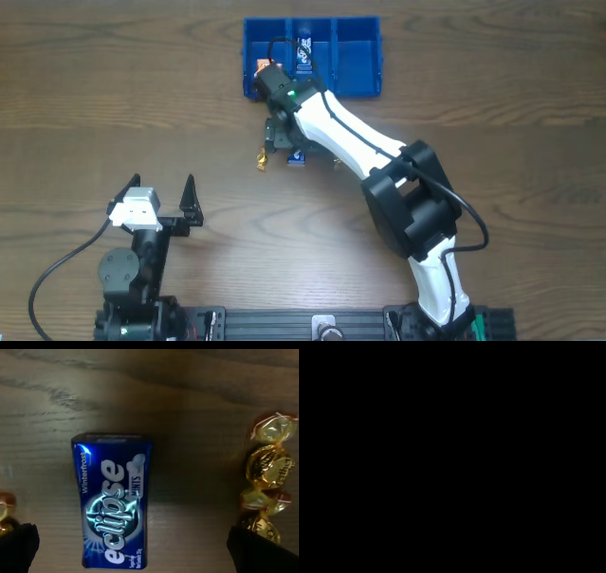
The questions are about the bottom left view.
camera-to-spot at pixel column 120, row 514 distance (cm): 9.8
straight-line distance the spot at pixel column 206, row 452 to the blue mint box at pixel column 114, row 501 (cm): 6.0
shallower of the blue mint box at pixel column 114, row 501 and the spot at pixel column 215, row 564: blue mint box at pixel column 114, row 501
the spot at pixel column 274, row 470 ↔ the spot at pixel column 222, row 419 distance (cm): 3.9
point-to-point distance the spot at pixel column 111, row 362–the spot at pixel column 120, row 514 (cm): 7.7
